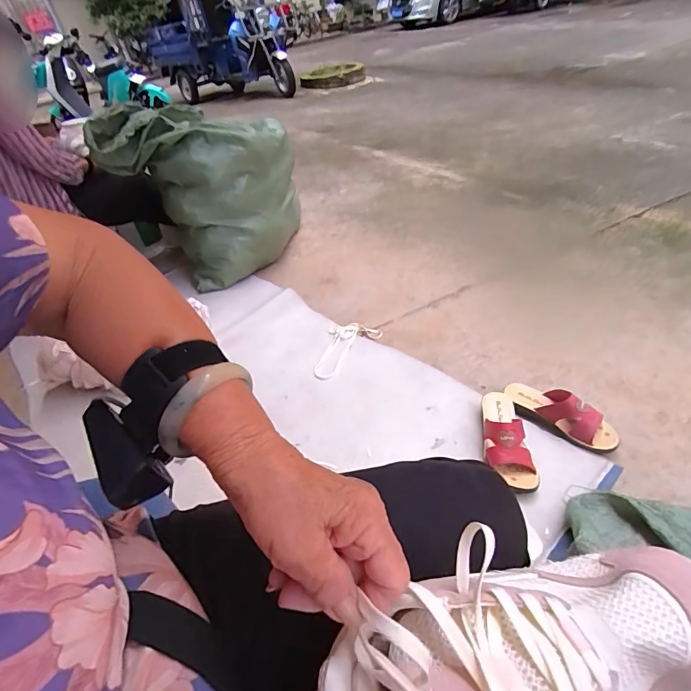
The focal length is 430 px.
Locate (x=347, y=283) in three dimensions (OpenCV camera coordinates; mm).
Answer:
(6, -209, 1453)

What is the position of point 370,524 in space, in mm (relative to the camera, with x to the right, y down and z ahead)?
(13, 92, 220)

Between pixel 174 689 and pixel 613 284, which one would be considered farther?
pixel 613 284

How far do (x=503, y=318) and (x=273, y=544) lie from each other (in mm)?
1036

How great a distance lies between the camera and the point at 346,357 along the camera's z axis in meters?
1.15

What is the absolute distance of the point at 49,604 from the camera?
0.17m

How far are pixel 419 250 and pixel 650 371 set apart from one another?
85.5 centimetres

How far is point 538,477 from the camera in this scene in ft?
2.56

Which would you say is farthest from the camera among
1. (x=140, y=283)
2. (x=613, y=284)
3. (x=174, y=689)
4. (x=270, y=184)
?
(x=270, y=184)

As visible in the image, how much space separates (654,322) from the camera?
1126mm

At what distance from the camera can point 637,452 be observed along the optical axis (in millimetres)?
828

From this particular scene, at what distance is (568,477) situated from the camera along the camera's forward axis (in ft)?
2.59

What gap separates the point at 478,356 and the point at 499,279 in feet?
1.02

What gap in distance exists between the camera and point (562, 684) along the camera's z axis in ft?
0.68

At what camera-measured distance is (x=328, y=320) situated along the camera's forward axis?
1.28m

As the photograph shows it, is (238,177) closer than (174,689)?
No

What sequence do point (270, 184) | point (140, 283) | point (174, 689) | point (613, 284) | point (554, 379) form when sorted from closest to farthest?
point (174, 689)
point (140, 283)
point (554, 379)
point (613, 284)
point (270, 184)

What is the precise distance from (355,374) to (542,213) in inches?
44.92

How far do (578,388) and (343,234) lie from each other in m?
1.18

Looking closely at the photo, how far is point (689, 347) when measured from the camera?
1.04 m

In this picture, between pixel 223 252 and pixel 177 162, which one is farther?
pixel 223 252

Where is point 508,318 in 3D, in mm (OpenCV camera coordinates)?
(429, -72, 1123)

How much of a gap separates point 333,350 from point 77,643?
1.02 metres
